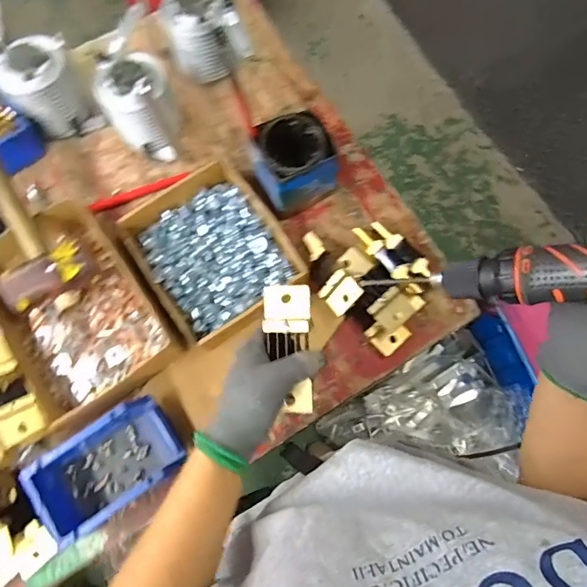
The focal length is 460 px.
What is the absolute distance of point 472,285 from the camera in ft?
1.088

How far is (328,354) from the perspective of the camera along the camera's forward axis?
2.054 ft

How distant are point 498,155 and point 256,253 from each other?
1.305 meters

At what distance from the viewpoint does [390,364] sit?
0.612 metres

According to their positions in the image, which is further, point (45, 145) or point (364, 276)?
point (45, 145)

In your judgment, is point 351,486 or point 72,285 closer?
point 351,486

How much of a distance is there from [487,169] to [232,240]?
1.297 metres

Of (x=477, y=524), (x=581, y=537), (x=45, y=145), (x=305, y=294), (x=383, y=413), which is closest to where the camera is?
(x=581, y=537)

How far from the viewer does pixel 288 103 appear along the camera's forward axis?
2.481 ft

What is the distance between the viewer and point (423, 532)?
283 mm

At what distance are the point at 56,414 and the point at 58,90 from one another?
1.548 ft

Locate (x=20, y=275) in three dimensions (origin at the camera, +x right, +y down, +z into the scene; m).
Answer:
(-0.339, -0.021, 0.568)

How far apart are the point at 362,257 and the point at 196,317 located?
239 mm

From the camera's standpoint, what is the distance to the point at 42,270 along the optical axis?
0.579 metres

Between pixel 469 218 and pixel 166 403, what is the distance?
1.283 meters

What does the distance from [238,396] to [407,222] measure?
39.7cm

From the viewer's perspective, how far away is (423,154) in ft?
5.119

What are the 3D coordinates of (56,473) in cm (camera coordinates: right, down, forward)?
(-29.0, 22.1, 55.6)

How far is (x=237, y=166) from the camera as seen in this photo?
74.7 centimetres

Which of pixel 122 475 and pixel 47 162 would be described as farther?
pixel 47 162

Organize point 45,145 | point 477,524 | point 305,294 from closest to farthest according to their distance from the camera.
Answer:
1. point 477,524
2. point 305,294
3. point 45,145

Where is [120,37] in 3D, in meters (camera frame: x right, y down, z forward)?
(-0.241, -0.354, 0.644)

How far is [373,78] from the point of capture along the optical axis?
1556 millimetres
